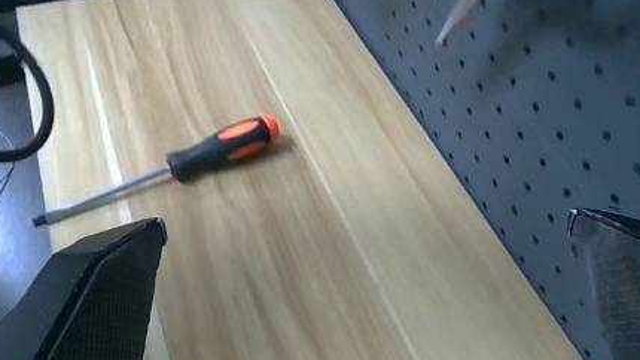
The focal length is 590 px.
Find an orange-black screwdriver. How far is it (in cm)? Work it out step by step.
Pixel: (244, 139)
Edges: (45, 224), (278, 124)
Apparent size = √((278 − 45)² + (224 − 124)²) = 254 px
Physical size ≈ 17.6 cm
Distance = focal length × physical size ÷ apparent size = 590 × 17.6 ÷ 254 = 40.9 cm
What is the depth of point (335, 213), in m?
0.42
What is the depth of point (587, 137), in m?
0.31
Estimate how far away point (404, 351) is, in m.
0.35
